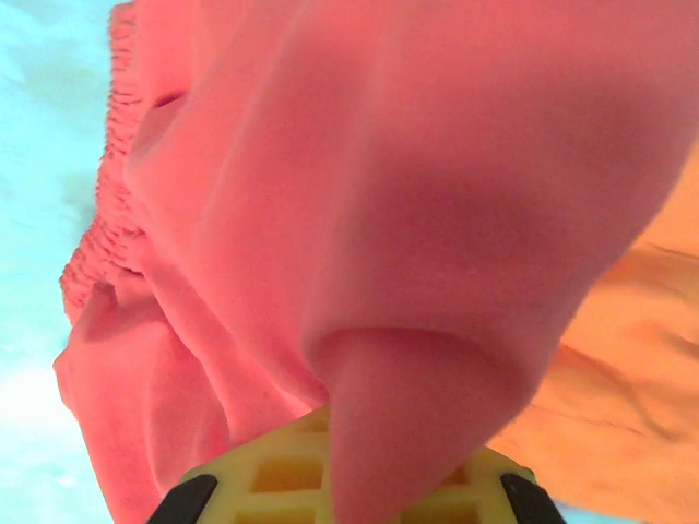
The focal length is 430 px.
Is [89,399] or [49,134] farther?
[49,134]

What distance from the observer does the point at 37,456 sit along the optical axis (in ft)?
0.92

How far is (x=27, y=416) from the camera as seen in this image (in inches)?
10.82

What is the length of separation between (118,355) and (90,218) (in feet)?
0.35

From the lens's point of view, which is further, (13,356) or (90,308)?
(13,356)

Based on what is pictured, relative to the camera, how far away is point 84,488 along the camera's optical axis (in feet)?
0.95

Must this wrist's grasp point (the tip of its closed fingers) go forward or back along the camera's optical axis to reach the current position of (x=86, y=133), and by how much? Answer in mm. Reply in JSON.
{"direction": "forward", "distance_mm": 155}

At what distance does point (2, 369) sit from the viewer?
267mm

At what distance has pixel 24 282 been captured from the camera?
0.26 meters

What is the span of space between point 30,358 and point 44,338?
0.052 feet

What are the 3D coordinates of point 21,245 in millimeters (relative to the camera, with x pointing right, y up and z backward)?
(-197, 13, -255)

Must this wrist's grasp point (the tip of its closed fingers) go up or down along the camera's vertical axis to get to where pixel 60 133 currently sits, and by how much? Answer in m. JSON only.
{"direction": "up", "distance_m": 0.113}

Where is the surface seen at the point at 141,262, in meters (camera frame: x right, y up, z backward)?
(-0.094, 0.002, -0.193)

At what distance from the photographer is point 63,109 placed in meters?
0.24

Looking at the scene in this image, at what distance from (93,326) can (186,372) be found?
0.05m

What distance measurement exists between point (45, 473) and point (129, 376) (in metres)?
0.16

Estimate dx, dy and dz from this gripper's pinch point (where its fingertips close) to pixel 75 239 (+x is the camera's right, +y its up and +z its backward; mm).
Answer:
(-167, 52, -165)

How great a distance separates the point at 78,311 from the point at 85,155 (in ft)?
0.31

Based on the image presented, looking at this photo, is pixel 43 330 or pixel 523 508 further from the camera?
pixel 43 330

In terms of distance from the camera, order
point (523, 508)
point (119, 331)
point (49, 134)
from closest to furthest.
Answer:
point (523, 508) < point (119, 331) < point (49, 134)

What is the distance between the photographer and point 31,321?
0.867 ft

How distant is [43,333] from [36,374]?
2.8cm

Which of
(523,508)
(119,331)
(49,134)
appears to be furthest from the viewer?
(49,134)

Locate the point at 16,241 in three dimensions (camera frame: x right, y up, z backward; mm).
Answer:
(-199, 15, -254)

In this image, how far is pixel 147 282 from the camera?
192 mm

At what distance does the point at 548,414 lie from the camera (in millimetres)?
251

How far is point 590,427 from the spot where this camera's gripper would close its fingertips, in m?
0.21
